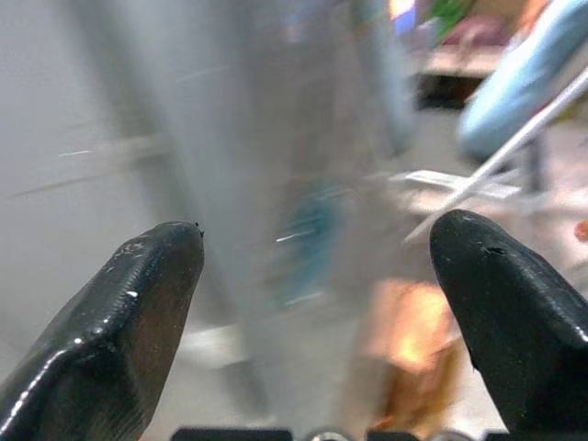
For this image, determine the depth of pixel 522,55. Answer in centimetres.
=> 73.1 centimetres from the camera.
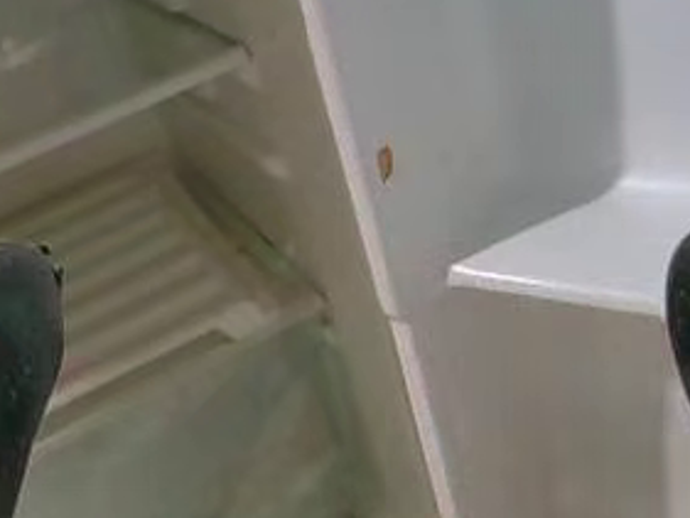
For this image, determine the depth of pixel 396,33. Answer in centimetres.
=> 37.2 centimetres from the camera.
